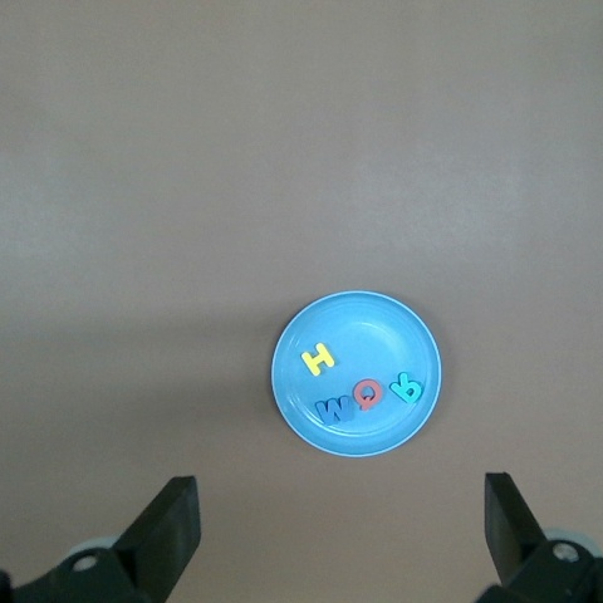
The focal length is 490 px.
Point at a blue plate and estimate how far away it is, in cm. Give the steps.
Position in the image: (356, 364)
Edges: (271, 374), (440, 374)
Size in the image = 440 - 271 = 169 px
Actual size: about 19.6 cm
Distance = focal length * actual size / size in the image = 490 * 19.6 / 169 = 56.8 cm
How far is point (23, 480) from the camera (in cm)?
59.0
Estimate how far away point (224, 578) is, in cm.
60.9
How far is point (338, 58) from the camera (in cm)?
55.4
